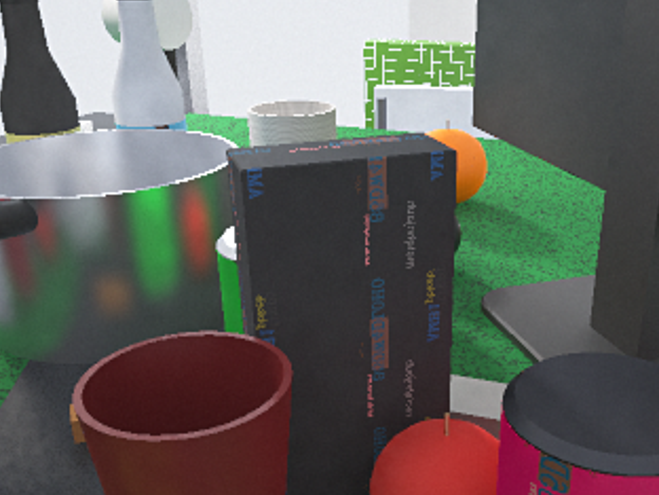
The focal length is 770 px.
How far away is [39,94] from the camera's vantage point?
65.1cm

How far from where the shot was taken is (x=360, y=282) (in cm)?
32.6

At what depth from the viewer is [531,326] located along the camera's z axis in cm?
52.7

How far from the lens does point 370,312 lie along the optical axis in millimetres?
332

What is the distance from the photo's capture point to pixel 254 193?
30.1 centimetres

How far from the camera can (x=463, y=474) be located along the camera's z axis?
30.3cm

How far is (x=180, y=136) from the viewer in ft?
2.154
